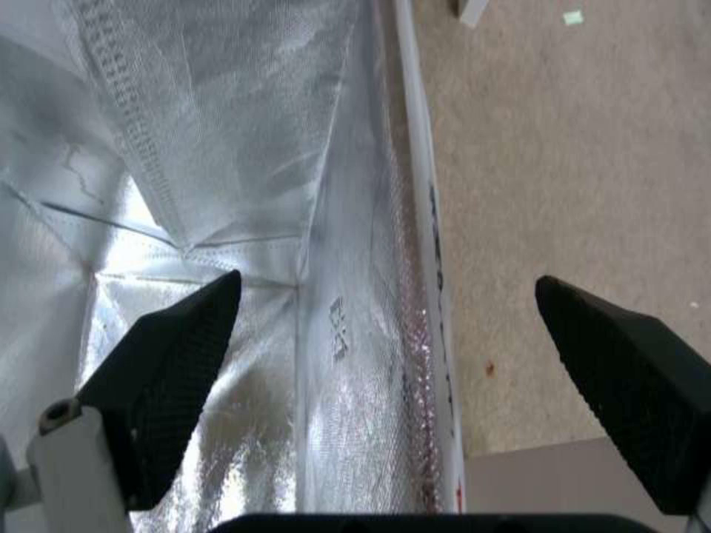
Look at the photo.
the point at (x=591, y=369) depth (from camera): 9.6 centimetres
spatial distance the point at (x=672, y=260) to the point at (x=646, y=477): 59.6 centimetres
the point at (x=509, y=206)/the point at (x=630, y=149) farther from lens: the point at (x=630, y=149)
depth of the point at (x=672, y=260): 52.1 centimetres
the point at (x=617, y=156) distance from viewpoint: 56.1 centimetres
